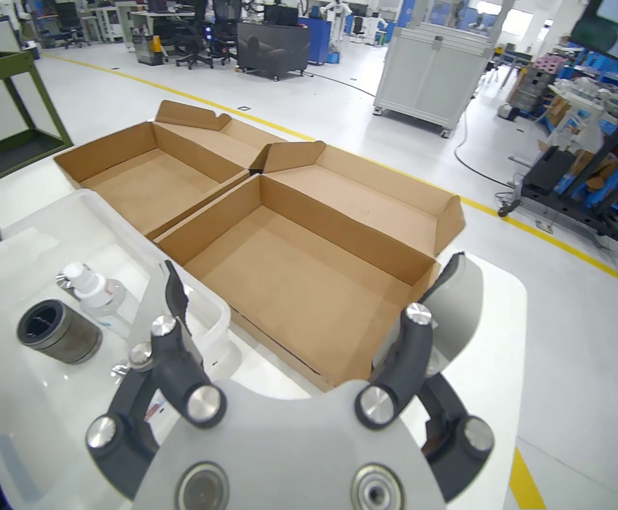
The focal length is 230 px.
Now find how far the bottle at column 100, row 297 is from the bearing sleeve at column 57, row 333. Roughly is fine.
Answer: 3 inches.
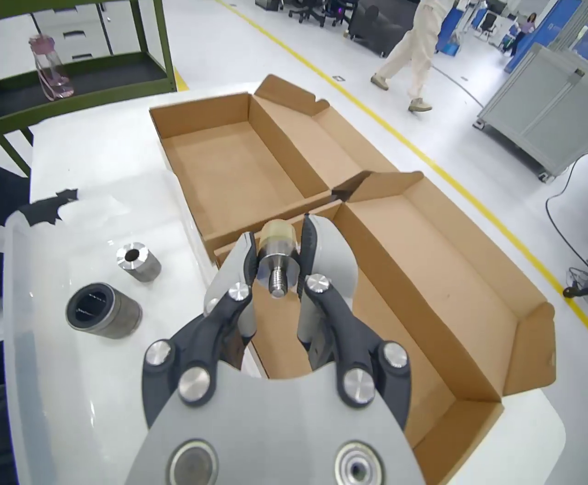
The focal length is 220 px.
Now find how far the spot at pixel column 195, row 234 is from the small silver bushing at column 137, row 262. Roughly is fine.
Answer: 4 inches.
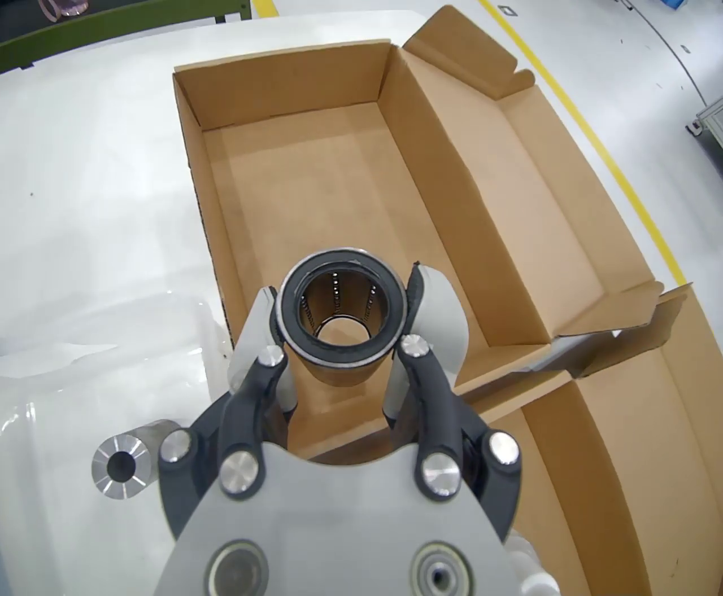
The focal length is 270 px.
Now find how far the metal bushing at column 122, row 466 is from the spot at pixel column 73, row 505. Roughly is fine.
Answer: 4 inches.
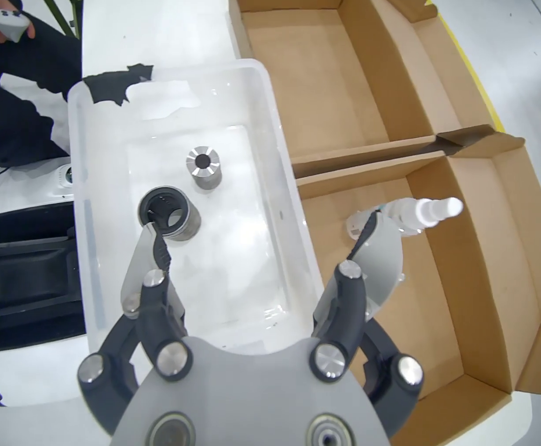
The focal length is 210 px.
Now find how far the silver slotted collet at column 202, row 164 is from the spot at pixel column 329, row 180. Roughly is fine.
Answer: 6 inches.
